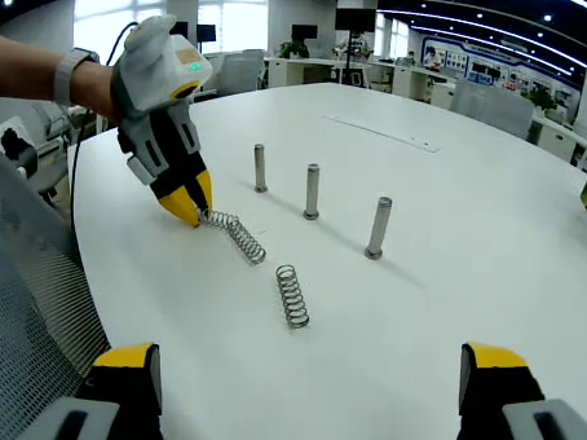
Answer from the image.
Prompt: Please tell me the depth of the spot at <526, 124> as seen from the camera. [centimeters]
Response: Around 89.5 centimeters.

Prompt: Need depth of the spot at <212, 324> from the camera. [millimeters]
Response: I'd estimate 185 millimeters.

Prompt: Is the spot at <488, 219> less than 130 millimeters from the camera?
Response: No.

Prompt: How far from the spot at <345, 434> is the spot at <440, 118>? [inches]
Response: Close to 36.3 inches.

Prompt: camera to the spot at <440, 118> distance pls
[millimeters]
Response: It's 772 millimeters away.

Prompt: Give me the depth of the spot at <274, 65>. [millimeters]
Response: The spot at <274, 65> sits about 3588 millimeters away.

